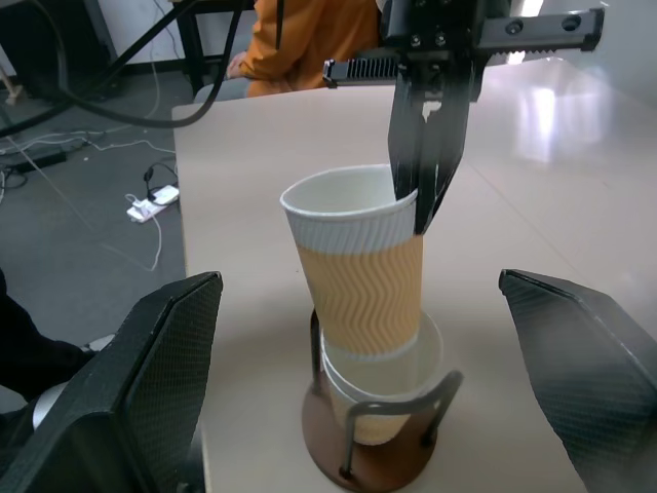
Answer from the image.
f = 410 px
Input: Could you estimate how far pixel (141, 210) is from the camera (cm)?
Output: That's 149.1cm.
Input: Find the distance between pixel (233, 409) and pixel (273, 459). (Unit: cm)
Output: Roughly 4.9cm.
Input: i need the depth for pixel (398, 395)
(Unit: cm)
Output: Close to 22.3cm.
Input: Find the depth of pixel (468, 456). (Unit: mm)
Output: It's roughly 278mm from the lens.
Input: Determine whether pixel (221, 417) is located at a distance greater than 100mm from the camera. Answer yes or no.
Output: yes
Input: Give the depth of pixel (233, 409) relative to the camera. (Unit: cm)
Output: Looks like 30.8cm.
